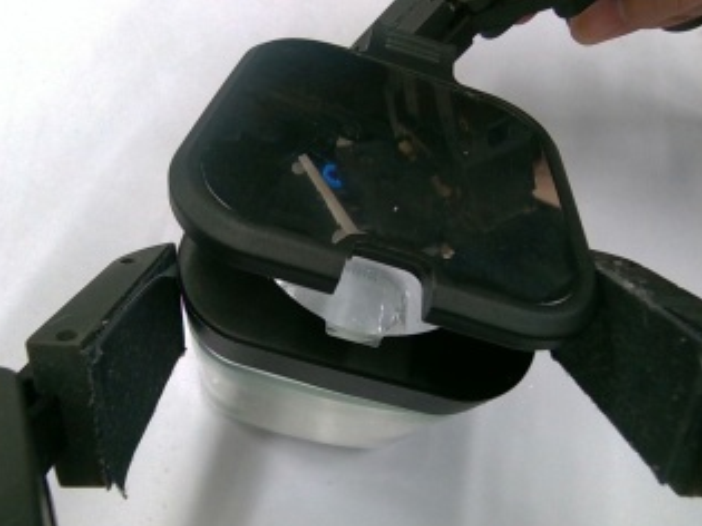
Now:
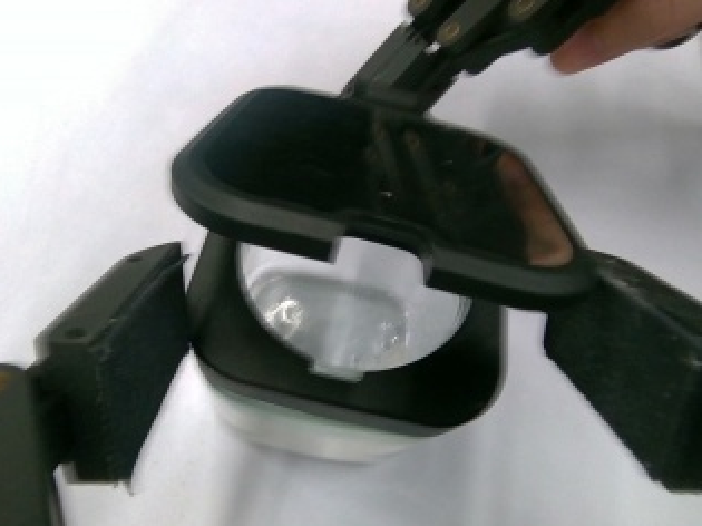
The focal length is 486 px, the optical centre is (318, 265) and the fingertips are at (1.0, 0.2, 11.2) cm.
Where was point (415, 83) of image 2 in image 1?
[438, 34]
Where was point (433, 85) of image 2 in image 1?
[455, 39]
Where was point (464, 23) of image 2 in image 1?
out of view
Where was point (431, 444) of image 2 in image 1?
[436, 429]
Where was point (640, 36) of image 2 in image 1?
[667, 5]
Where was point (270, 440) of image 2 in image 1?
[262, 418]
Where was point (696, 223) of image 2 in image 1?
[698, 218]
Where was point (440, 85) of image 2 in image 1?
[460, 42]
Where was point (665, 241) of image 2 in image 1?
[668, 233]
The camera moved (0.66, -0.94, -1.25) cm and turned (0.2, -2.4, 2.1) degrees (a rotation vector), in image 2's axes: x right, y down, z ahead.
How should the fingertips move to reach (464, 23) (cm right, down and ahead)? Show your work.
In image 1: out of view, so can't triangulate
Estimated depth ≈ 14.8 cm
Right of the camera = (x - centre x) · depth / focal length = (464 - 318) · 14.8 / 486 = 4.4 cm
Down from the camera = (y - centre y) · depth / focal length = (23 - 265) · 14.8 / 486 = -7.4 cm
From the fingertips = (right, down, depth) - fingertips = (4.4, -7.4, 14.8) - (1.0, 0.2, 11.2) = (3.4, -7.6, 3.6) cm
If I closed now, would that point be between the fingertips? no
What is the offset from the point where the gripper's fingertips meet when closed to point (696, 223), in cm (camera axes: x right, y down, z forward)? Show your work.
In image 1: (698, 218)
Lens distortion: small
With the camera's turn undone = (698, 218) rotated by (-0.2, 2.4, -2.1) degrees = (730, 203)
Disparity in x = 730 - 696 = 34 px
Pixels from centre = 730 - 318 = 412 px
Depth = (focal length · move right - pixels from centre · move ahead) / disparity = (486 · 0.66 - 412 · (-1.25)) / 34 = (320.76 - (-515)) / 34 = 835.76 / 34 = 24.6 cm
Right of the camera ≈ 19.4 cm
Down from the camera ≈ -2.1 cm
From the fingertips = (right, down, depth) - fingertips = (19.4, -2.1, 24.6) - (1.0, 0.2, 11.2) = (18.4, -2.3, 13.4) cm
If I closed now, would that point be between the fingertips? no
